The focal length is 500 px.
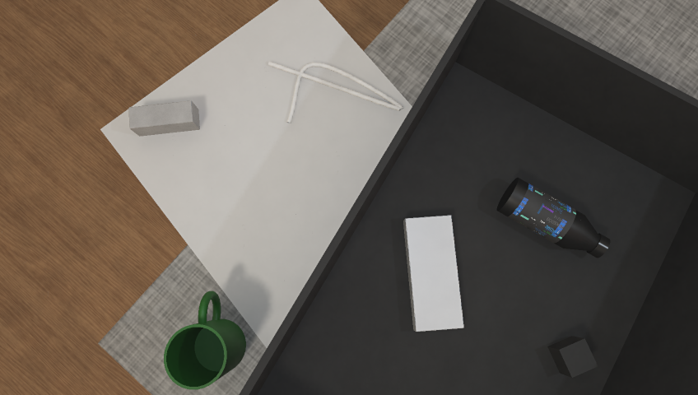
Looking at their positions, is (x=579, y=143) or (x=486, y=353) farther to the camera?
(x=579, y=143)

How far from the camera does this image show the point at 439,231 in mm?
662

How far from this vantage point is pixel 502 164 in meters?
0.706

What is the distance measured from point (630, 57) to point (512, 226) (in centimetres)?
31.8

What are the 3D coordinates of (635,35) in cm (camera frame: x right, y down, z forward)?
(42.8, -24.2, 74.7)

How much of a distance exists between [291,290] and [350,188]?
16.1 cm

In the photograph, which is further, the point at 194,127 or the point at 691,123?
the point at 194,127

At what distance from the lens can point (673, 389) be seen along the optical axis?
1.744ft

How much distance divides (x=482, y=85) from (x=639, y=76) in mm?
217

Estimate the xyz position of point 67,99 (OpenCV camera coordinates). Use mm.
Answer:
(-842, -295, 1497)

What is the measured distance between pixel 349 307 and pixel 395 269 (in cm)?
8.0

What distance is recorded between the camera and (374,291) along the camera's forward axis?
0.672 m

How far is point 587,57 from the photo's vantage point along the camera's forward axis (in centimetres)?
57.1

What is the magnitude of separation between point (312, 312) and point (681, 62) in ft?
2.138

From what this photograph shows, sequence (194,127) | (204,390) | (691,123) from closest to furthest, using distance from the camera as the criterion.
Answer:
(691,123) → (204,390) → (194,127)

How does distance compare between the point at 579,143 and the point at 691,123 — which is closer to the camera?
the point at 691,123

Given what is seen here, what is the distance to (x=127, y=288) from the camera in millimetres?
1396

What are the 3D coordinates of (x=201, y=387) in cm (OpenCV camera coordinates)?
(-16.1, 20.7, 54.6)

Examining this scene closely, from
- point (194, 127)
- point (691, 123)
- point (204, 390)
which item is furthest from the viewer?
point (194, 127)

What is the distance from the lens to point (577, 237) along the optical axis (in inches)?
25.13

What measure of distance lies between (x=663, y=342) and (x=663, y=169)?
242 millimetres

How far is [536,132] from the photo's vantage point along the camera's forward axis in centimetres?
71.5

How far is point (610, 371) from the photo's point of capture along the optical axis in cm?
65.6
